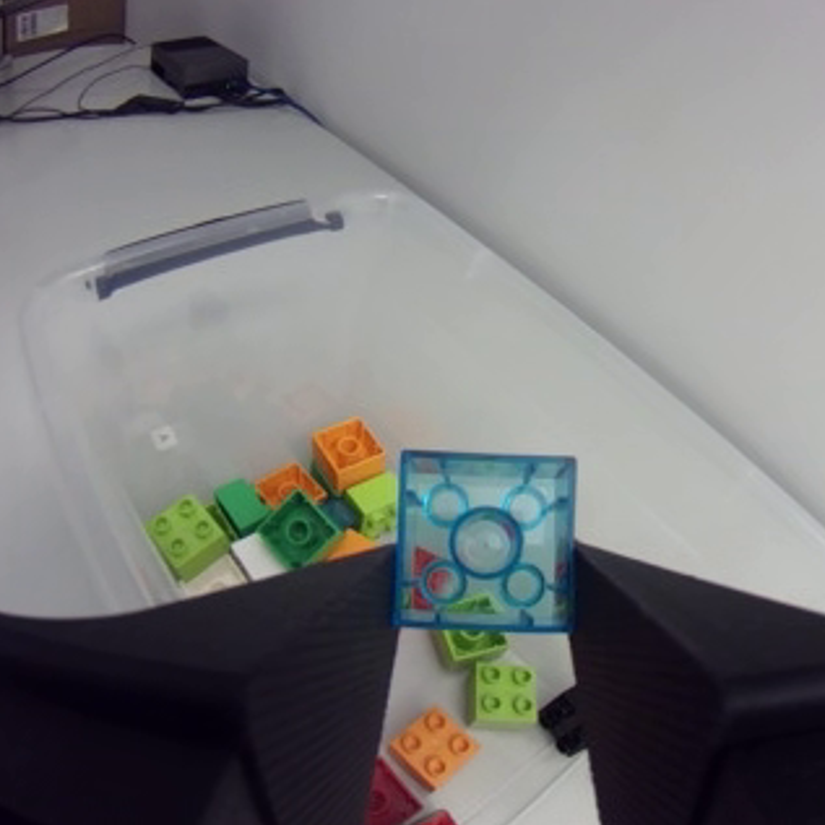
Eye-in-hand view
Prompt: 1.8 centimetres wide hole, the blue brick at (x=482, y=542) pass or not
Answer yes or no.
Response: No

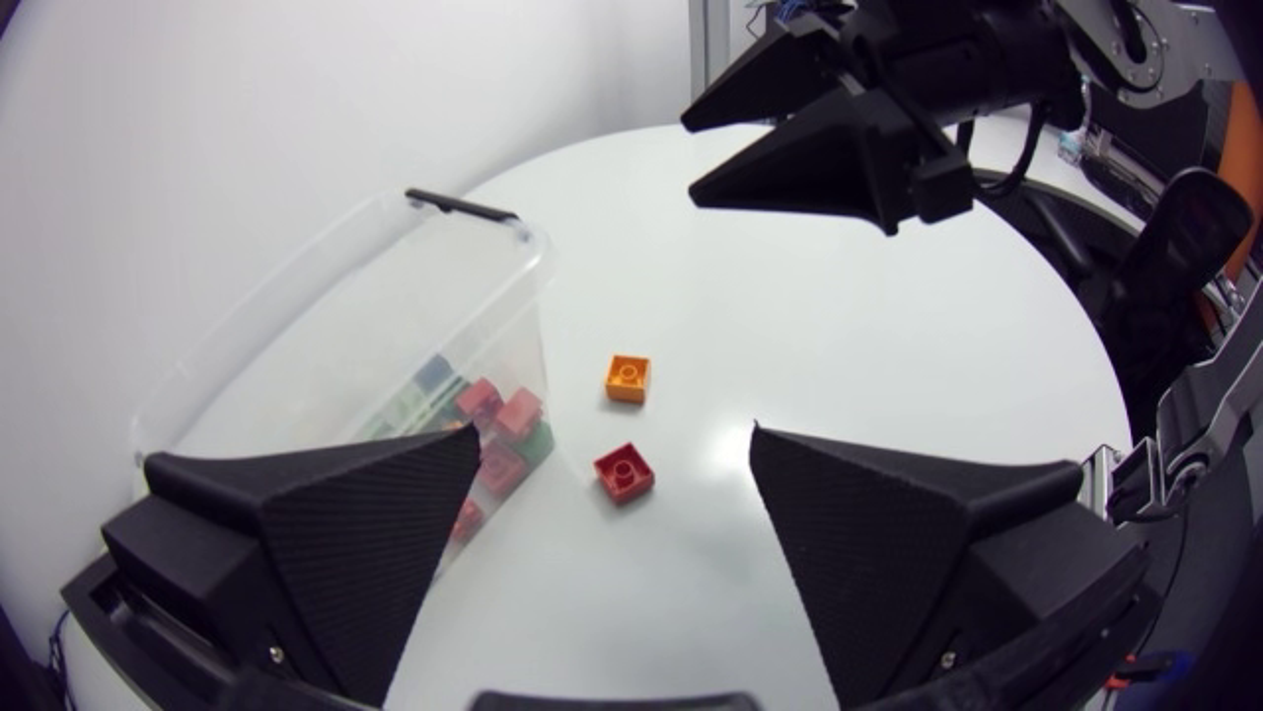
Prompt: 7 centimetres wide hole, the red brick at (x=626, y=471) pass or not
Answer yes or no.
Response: Yes

